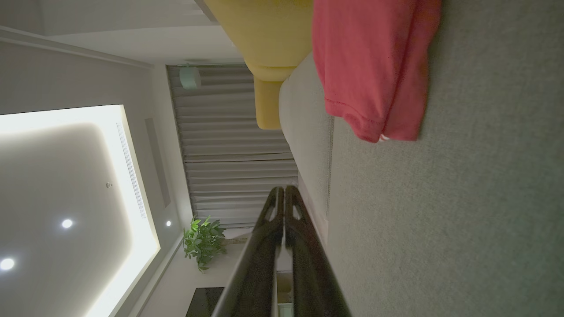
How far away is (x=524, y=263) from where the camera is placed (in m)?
0.097

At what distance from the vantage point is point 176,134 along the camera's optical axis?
11.380 feet

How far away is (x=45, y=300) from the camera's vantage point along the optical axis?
1748 mm

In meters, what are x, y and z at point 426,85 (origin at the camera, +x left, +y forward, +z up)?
(-0.097, 0.145, 0.062)

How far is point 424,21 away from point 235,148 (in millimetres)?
3654

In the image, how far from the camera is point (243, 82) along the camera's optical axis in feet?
10.870

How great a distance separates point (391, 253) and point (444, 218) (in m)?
0.075

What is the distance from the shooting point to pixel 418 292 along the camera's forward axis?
165mm

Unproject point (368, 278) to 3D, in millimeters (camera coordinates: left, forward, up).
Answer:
(-99, 249, -119)

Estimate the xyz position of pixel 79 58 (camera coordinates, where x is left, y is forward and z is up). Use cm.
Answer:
(195.2, 200.0, 113.5)

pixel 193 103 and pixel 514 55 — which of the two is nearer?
pixel 514 55

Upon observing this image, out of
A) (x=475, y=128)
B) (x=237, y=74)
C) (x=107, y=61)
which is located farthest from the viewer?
(x=237, y=74)

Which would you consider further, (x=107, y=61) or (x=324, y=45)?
(x=107, y=61)

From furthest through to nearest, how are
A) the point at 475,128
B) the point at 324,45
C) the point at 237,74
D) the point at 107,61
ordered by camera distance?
the point at 237,74 > the point at 107,61 > the point at 324,45 > the point at 475,128

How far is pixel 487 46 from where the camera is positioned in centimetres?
10.6

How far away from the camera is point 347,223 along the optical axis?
0.315 m

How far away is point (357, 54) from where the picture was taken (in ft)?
0.543

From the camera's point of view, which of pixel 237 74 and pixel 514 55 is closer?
pixel 514 55

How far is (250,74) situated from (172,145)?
1.687 meters

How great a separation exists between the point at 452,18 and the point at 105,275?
3.390 metres

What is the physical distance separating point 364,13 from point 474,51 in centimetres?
7.3

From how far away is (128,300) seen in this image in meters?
2.502

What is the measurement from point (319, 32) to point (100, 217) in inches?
122.73
